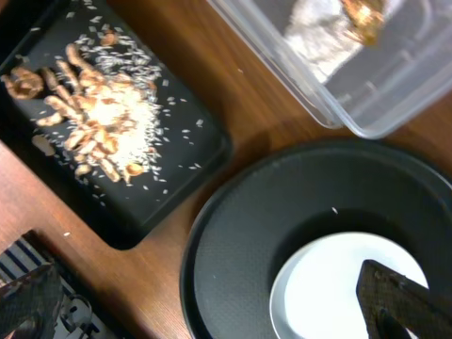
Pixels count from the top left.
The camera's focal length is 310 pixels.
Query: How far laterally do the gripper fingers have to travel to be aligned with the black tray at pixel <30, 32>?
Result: The lateral move that lines the hand up with the black tray at pixel <30, 32> is 207 mm to the left.
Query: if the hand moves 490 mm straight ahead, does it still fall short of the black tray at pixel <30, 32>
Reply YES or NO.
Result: NO
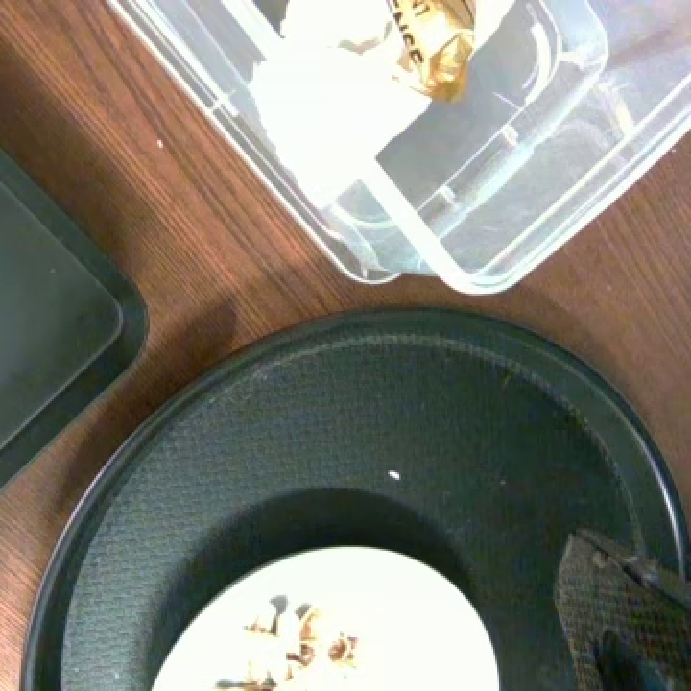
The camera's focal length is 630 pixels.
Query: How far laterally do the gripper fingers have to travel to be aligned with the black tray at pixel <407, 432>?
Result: The lateral move that lines the hand up with the black tray at pixel <407, 432> is 76 mm to the right.
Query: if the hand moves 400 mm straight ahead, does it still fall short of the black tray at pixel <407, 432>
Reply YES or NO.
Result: NO
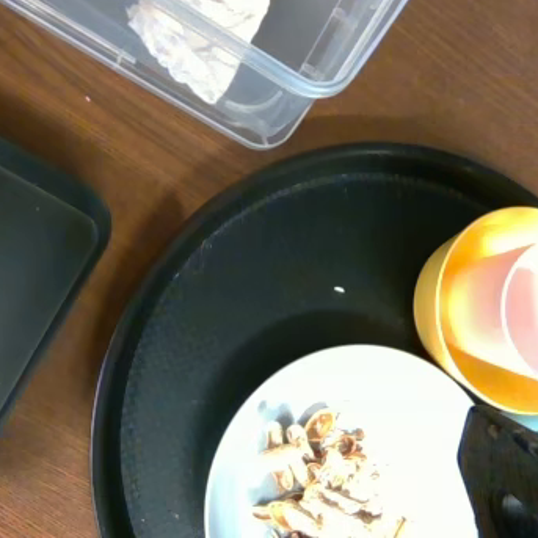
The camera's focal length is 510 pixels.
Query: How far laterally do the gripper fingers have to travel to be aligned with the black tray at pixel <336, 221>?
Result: The lateral move that lines the hand up with the black tray at pixel <336, 221> is 77 mm to the right.
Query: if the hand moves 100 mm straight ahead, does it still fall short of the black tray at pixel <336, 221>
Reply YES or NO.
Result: YES
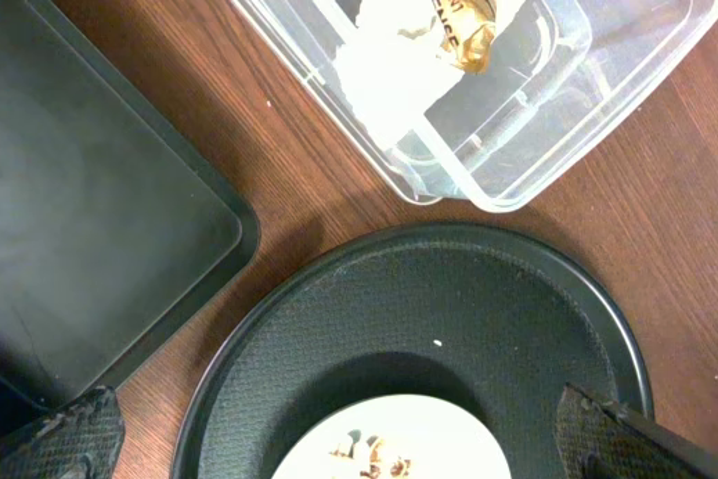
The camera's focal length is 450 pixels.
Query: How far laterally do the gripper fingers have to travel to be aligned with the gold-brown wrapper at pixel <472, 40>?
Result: The lateral move that lines the hand up with the gold-brown wrapper at pixel <472, 40> is 78 mm to the right.
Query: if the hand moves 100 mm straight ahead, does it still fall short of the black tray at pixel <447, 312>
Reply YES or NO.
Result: YES
